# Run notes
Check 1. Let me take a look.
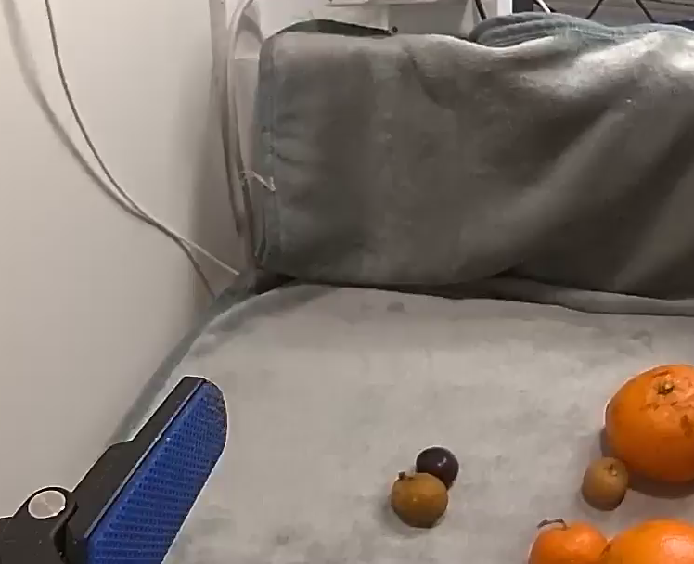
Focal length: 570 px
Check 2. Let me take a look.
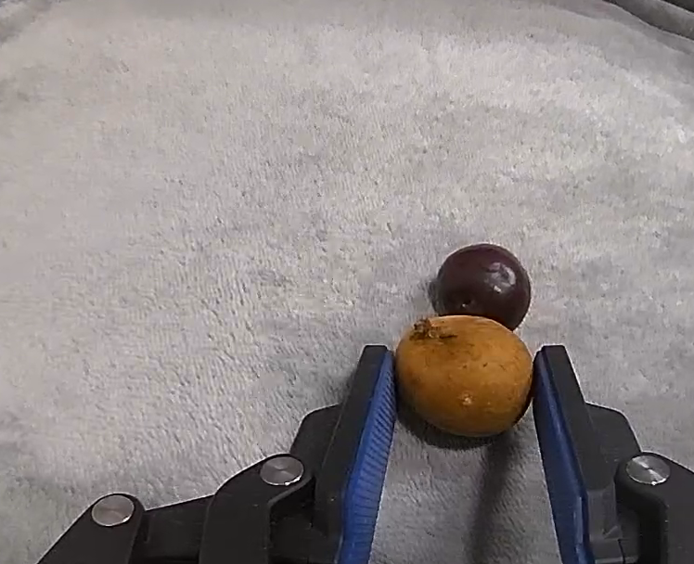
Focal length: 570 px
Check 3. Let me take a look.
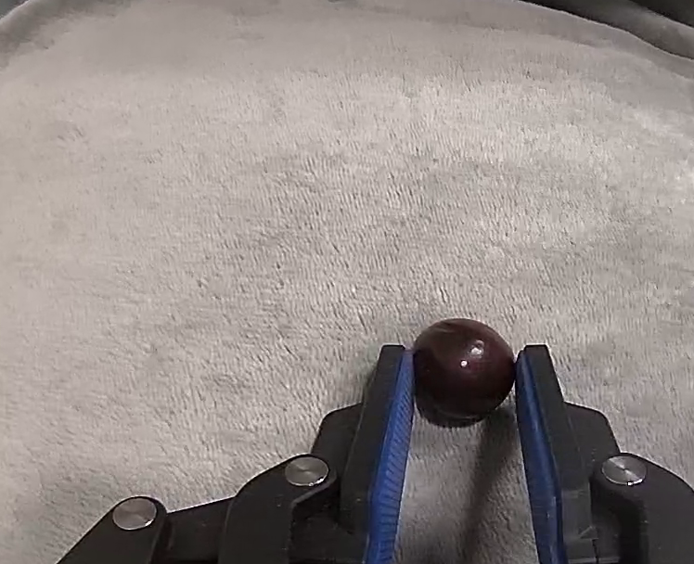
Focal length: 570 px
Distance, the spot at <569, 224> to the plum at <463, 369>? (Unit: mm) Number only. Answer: 64
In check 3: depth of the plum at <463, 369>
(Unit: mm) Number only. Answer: 116
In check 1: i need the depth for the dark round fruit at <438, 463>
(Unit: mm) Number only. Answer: 301
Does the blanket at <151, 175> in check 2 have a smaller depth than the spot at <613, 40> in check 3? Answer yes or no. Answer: Yes.
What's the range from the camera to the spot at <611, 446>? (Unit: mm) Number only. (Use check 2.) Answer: 84
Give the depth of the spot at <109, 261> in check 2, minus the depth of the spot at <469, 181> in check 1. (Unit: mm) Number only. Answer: -266
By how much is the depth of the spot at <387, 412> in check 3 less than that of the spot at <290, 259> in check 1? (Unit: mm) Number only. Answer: 346
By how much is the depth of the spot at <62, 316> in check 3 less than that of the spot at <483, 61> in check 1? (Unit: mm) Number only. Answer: 220
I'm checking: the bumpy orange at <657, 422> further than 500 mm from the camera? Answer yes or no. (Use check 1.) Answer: No.
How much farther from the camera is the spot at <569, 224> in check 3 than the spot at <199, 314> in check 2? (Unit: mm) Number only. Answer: 21
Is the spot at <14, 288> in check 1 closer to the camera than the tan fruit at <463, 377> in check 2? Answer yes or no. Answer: No.
